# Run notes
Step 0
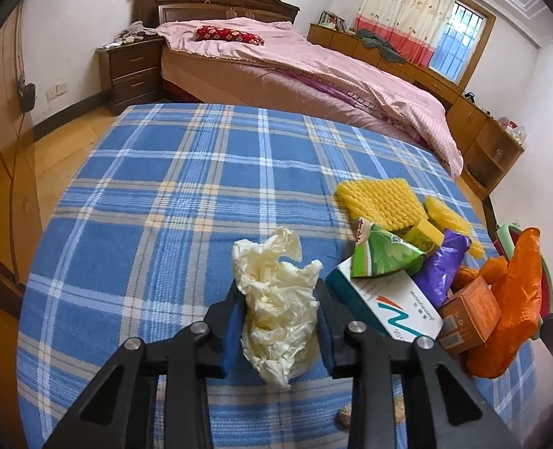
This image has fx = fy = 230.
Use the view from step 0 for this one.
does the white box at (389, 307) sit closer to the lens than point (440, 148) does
yes
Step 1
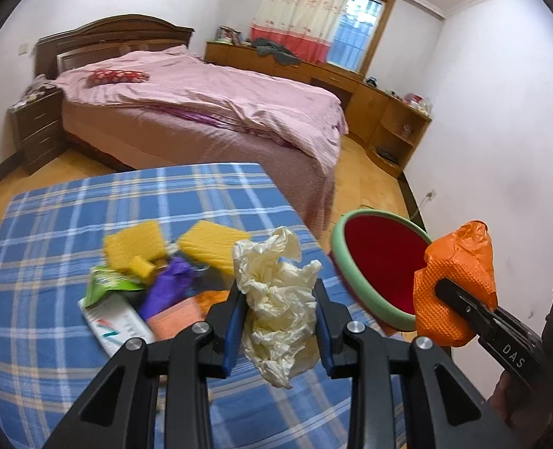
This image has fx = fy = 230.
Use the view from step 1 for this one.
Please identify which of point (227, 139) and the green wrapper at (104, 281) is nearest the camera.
green wrapper at (104, 281)
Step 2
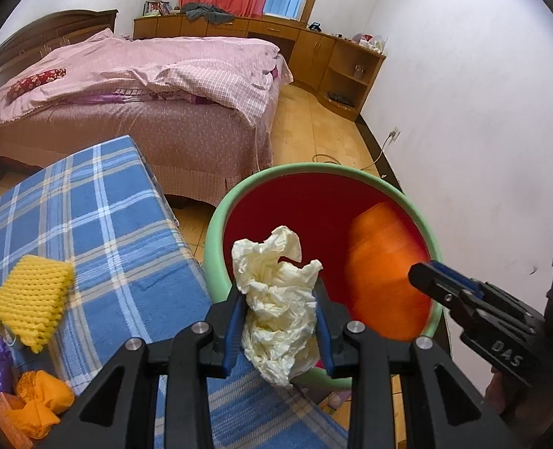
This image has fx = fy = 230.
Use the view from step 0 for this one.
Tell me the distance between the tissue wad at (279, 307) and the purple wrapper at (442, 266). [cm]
14.3
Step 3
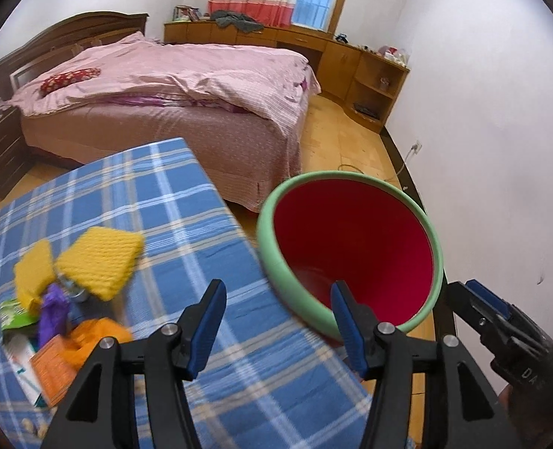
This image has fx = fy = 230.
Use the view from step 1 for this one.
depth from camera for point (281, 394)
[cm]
17.6
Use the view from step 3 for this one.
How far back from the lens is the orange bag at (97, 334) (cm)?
12.4
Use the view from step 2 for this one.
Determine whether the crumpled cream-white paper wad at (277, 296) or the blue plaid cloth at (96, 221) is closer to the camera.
crumpled cream-white paper wad
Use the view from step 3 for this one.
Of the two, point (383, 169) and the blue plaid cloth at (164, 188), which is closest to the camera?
blue plaid cloth at (164, 188)
